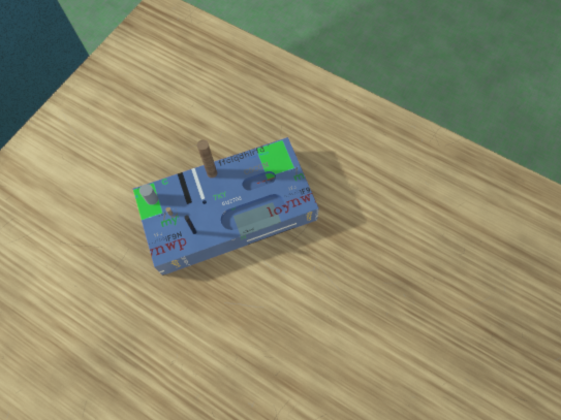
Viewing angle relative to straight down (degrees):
21
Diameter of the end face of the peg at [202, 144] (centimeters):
1.0
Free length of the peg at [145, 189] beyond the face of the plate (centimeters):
2.2
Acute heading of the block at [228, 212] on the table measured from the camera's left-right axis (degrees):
20
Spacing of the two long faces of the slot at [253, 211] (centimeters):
2.1
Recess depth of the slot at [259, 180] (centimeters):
0.5
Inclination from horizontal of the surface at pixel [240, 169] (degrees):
0
